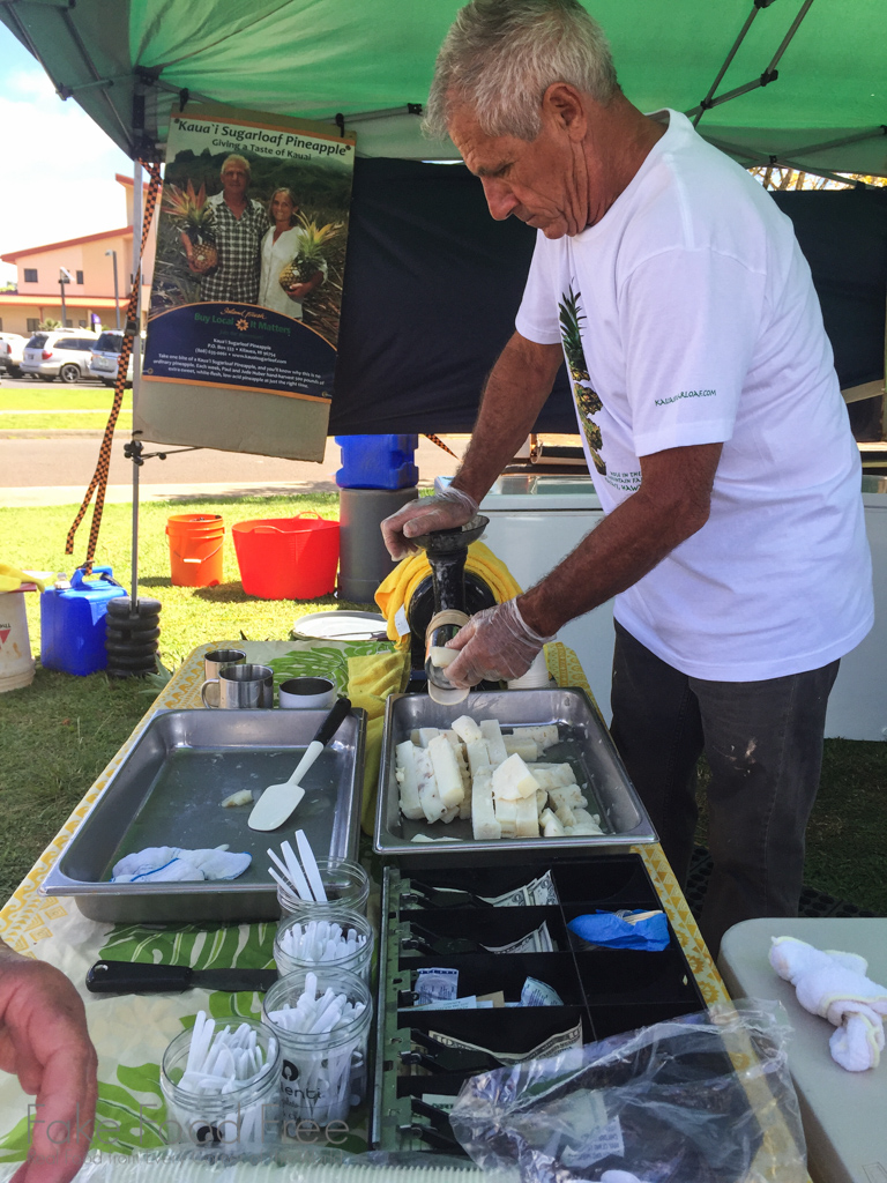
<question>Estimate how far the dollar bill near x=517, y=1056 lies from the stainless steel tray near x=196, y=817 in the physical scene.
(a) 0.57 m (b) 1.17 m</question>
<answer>a</answer>
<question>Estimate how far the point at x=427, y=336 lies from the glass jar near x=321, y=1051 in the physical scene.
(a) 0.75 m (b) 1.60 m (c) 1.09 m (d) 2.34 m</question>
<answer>d</answer>
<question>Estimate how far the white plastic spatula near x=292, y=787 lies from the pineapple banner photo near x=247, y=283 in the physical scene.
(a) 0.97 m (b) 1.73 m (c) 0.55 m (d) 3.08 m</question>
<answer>b</answer>
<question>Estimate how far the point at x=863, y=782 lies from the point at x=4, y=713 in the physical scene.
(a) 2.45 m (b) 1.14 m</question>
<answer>a</answer>
